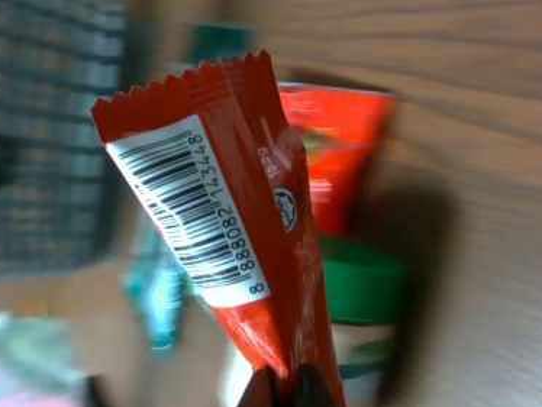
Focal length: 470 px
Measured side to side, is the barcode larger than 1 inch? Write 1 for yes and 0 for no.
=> 0
